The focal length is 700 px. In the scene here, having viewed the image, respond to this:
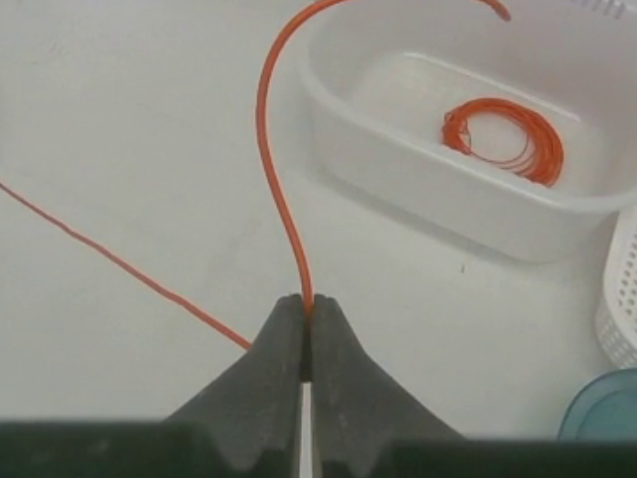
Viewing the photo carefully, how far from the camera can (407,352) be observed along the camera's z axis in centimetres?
66.3

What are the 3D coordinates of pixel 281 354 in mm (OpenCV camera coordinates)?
(-5, 16, 102)

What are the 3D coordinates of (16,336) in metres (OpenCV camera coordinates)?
(-0.283, 0.090, 0.652)

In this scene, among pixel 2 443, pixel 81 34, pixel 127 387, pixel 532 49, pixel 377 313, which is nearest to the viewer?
pixel 2 443

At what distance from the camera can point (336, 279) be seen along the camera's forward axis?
2.298ft

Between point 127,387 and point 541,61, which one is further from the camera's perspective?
point 541,61

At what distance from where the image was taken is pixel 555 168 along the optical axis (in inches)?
30.65

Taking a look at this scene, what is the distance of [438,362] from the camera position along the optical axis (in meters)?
0.66

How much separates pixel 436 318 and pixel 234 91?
36.3 cm

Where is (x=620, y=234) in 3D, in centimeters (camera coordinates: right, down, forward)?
(27.2, -0.6, 62.8)

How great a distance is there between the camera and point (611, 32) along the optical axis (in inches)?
28.91

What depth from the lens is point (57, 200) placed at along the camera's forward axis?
732mm

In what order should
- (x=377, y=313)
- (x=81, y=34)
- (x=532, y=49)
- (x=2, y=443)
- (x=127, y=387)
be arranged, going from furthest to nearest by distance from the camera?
(x=81, y=34), (x=532, y=49), (x=377, y=313), (x=127, y=387), (x=2, y=443)

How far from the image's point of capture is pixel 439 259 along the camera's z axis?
0.72m

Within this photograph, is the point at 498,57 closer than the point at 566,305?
No

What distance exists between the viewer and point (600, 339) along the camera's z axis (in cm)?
65.5

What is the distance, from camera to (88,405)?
62.2 cm

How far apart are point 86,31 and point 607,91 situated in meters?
0.63

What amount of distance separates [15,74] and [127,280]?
325 mm

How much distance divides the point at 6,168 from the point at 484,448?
80.2 cm

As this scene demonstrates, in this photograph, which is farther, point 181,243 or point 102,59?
point 102,59

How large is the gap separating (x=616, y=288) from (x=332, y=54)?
14.26 inches

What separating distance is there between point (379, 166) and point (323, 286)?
0.13 meters
